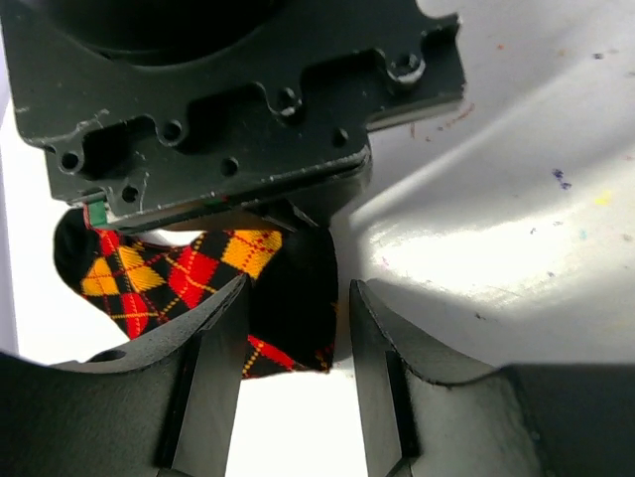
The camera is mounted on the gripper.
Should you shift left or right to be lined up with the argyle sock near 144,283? left
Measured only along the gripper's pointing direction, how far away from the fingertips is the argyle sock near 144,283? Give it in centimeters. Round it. 5
